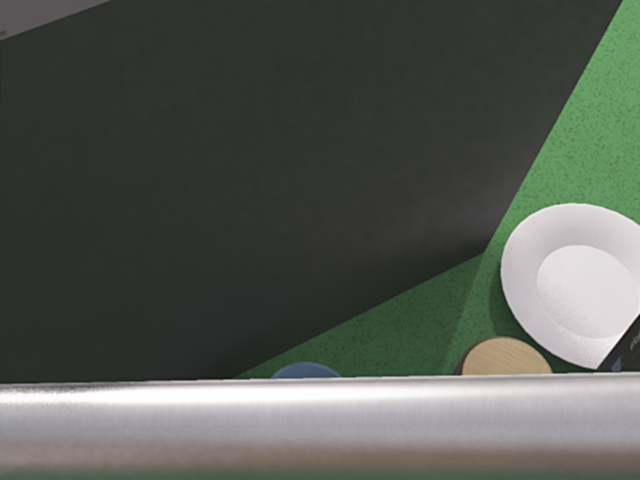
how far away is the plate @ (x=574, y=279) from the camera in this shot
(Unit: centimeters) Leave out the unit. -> 132.5
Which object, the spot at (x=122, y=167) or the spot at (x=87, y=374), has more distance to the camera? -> spot at (x=87, y=374)
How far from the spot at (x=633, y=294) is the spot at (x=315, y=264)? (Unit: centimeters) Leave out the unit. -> 35.8
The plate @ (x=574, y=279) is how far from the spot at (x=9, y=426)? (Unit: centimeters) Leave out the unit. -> 79.4
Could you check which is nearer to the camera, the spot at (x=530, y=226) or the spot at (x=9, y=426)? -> spot at (x=9, y=426)
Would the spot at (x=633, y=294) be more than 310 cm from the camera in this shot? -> no
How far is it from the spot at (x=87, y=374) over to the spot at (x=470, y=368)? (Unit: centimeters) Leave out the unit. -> 34.2
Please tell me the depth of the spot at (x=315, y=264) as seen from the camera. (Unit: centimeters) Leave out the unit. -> 111.3
